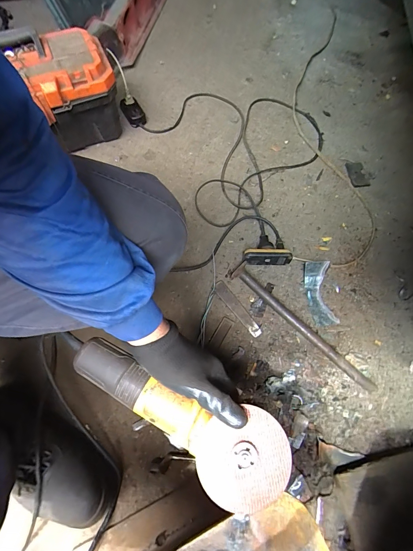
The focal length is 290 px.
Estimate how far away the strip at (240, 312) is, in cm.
65.0
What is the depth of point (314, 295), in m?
0.636
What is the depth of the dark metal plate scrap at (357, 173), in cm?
82.8
